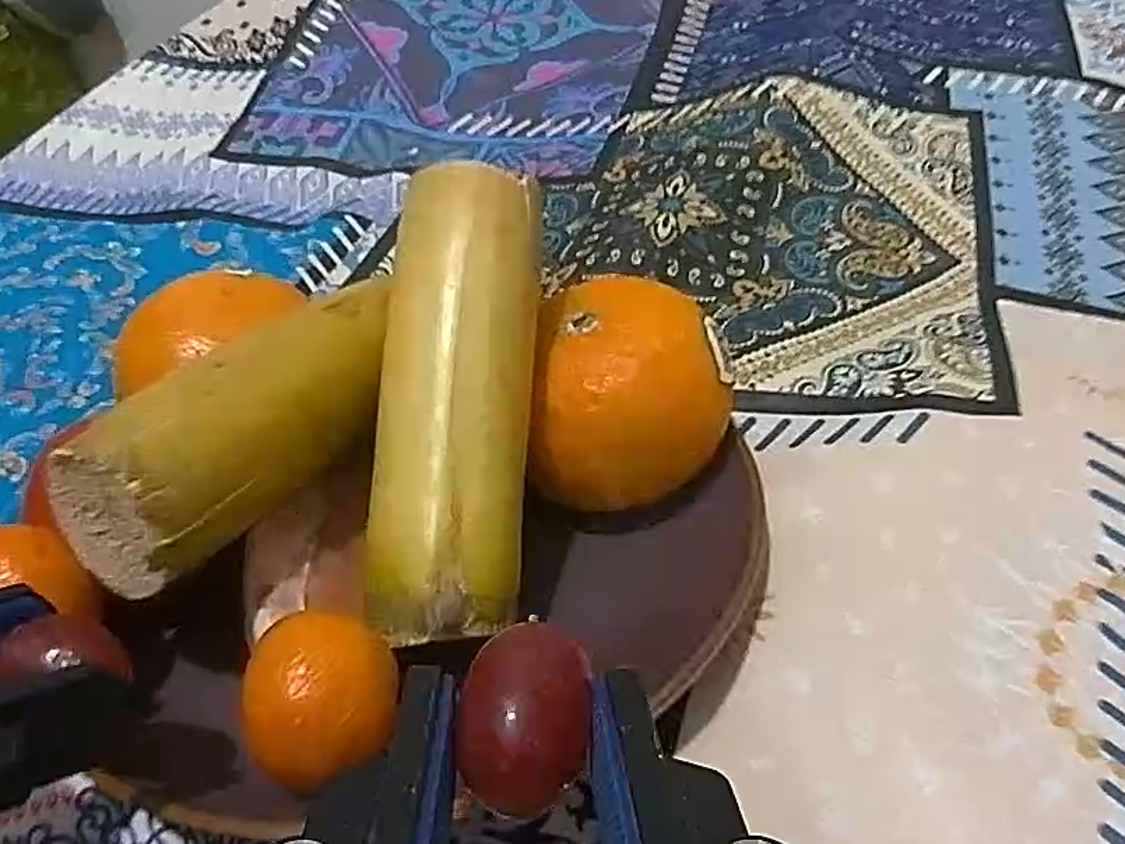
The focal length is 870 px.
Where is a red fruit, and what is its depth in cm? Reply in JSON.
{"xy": [526, 696], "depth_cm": 11.5}
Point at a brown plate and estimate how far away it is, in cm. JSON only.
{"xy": [650, 588], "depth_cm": 19.1}
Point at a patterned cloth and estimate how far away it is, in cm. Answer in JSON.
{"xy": [1124, 614], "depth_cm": 16.4}
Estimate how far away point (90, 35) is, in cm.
129.3
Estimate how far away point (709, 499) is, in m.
0.206
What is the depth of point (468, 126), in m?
0.390
